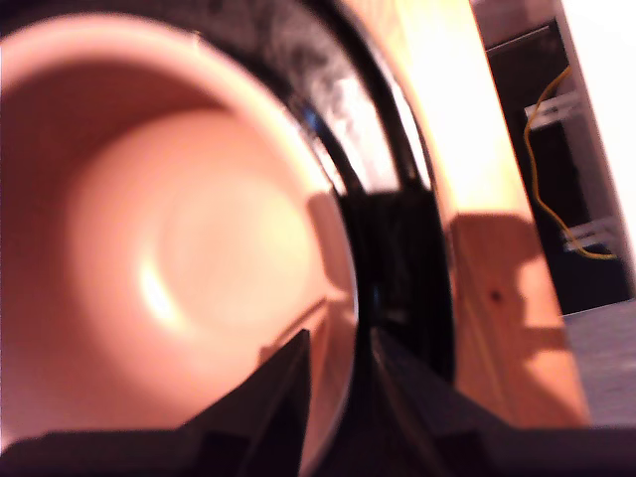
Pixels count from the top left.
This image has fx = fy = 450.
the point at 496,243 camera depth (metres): 0.298
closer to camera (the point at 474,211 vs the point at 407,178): point at 407,178
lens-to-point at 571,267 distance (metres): 0.894
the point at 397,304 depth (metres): 0.137
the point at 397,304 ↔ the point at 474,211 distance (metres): 0.183
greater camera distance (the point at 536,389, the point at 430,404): point at 536,389
